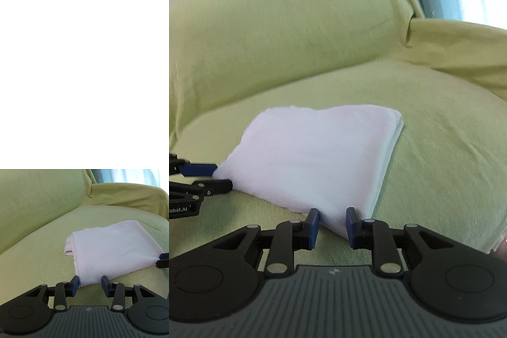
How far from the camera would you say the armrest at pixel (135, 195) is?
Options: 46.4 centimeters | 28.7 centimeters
46.4 centimeters
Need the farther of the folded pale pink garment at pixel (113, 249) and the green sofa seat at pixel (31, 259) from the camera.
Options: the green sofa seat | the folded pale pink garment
the green sofa seat
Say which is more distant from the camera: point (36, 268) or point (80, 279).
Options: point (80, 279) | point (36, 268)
point (36, 268)
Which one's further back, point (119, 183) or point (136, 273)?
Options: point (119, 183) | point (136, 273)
point (119, 183)
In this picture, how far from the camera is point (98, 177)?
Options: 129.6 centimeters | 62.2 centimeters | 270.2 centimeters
62.2 centimeters
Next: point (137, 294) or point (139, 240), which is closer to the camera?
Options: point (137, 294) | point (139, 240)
point (137, 294)
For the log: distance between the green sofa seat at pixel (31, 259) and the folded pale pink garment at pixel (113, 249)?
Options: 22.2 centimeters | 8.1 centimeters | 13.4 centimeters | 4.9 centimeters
22.2 centimeters
